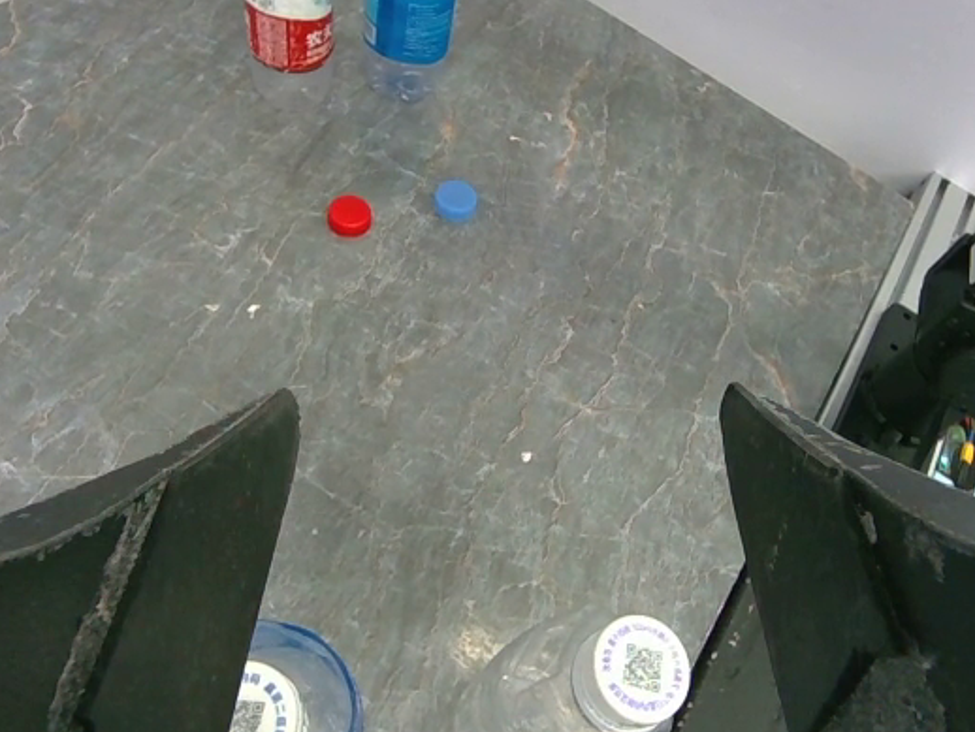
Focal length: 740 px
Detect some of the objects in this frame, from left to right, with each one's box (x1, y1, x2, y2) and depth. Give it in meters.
1. red bottle cap: [328, 194, 373, 237]; 0.534 m
2. blue bottle cap: [435, 181, 478, 222]; 0.563 m

